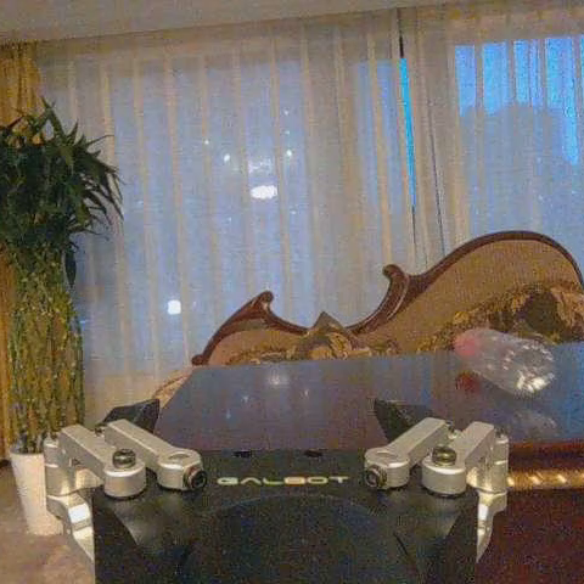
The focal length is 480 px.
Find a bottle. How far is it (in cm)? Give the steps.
Location: (517, 364)
Opposite edges: (497, 385), (510, 334)
Size in the image = sqrt((510 - 497)**2 + (385 - 334)**2) = 53 px
Physical size ~ 6.5 cm
Depth = focal length * physical size / size in the image = 480 * 6.5 / 53 = 58.9 cm
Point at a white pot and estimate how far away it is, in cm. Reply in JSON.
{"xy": [28, 465], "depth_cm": 192.5}
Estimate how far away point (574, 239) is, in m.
2.70
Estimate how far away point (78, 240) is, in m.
2.75
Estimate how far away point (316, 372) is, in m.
0.75
